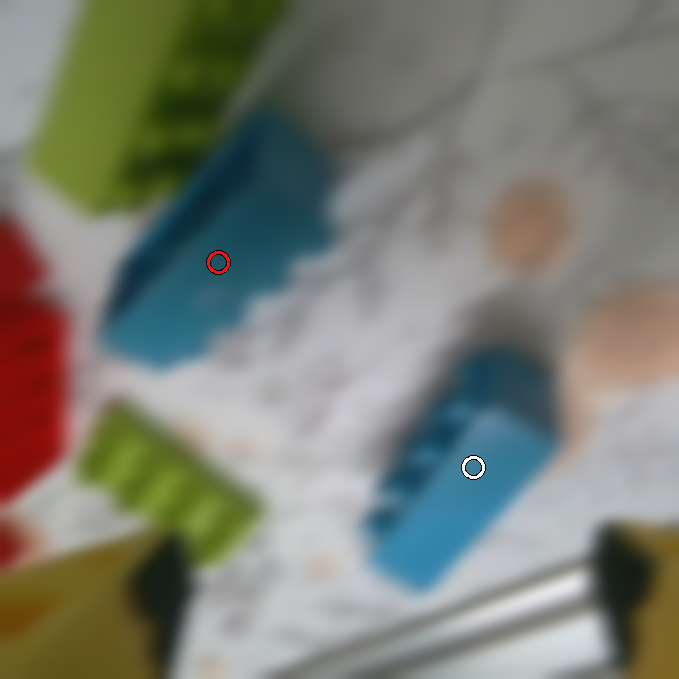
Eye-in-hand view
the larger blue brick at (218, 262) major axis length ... 69 millimetres
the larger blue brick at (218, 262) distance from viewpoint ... 118 millimetres
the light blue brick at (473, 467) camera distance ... 126 millimetres
